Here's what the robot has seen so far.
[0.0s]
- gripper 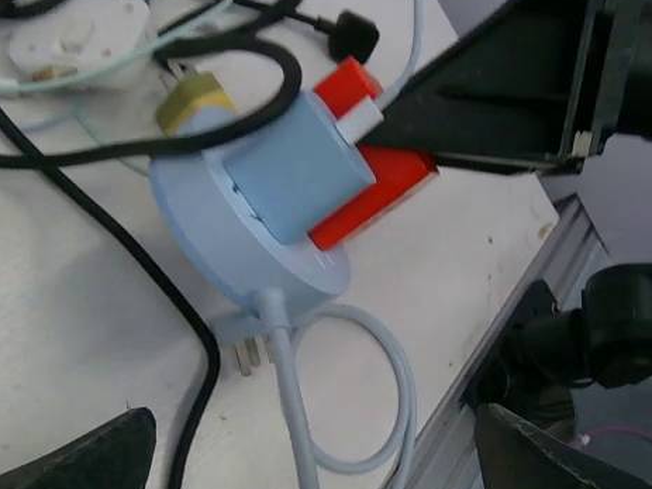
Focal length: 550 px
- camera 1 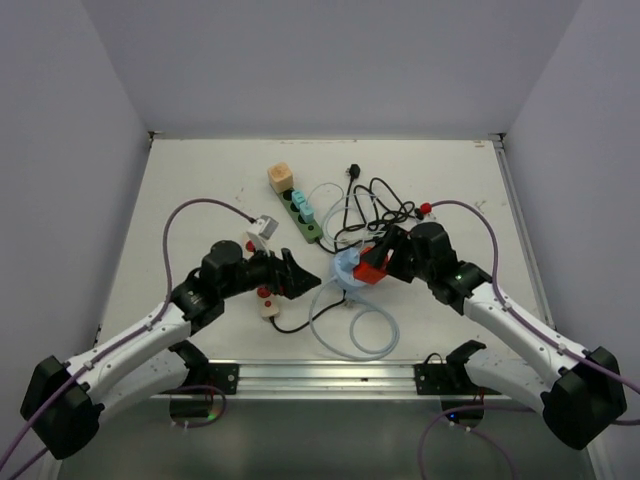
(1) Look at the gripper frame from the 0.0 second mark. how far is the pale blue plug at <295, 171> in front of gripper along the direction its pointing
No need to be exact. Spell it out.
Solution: Ten centimetres
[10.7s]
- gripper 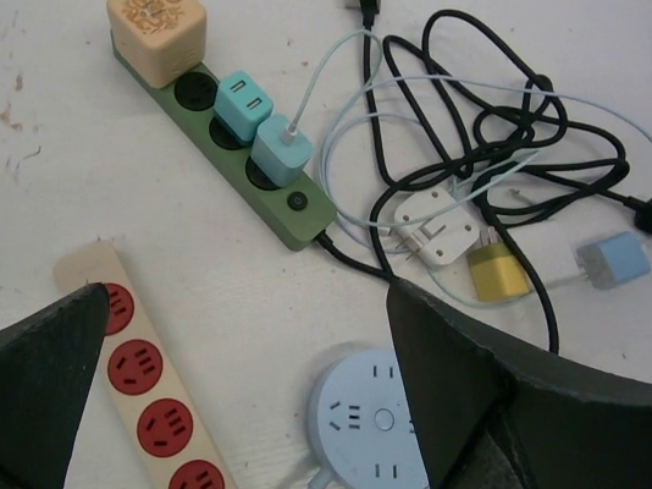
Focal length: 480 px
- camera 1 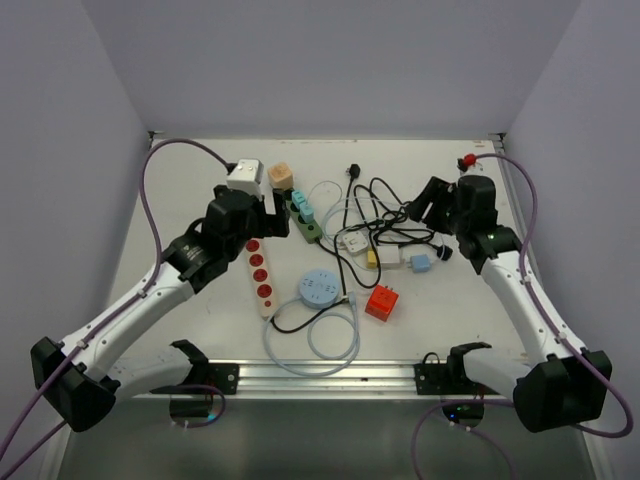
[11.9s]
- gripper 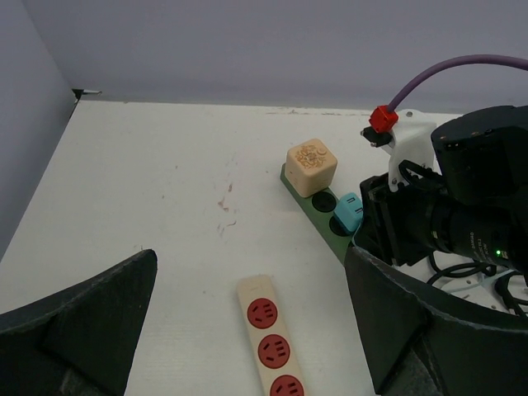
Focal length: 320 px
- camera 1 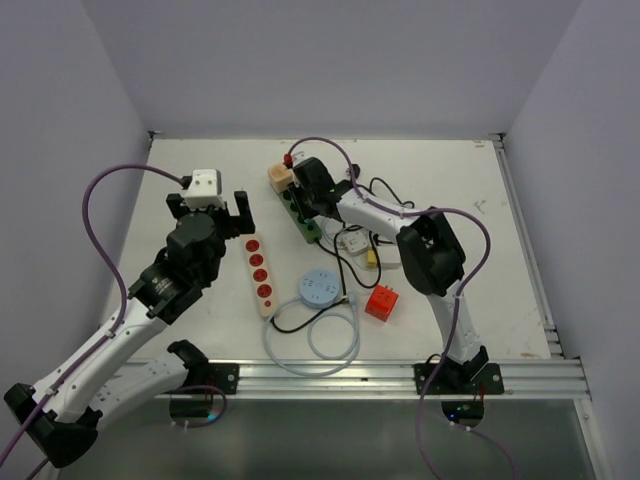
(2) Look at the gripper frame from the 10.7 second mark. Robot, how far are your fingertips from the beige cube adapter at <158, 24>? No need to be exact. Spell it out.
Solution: Twenty-six centimetres
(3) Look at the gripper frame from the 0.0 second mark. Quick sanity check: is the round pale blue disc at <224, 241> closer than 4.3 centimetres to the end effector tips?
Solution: No
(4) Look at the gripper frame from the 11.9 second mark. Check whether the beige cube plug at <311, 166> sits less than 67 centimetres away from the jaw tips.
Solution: Yes
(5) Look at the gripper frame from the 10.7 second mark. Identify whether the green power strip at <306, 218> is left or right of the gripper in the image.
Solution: Right
